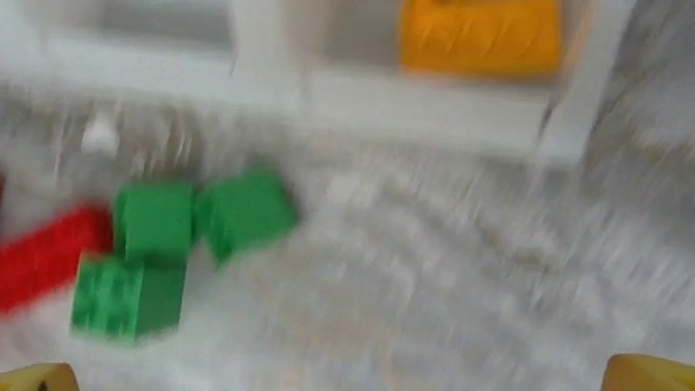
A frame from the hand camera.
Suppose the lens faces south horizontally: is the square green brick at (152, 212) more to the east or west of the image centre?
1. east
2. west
1. east
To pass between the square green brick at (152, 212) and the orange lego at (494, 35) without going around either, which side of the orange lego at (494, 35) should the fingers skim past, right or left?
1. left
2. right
1. left
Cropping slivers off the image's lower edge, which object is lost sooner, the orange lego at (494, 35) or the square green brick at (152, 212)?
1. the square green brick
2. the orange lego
1. the square green brick
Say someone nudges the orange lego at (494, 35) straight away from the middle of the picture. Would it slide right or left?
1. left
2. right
2. right
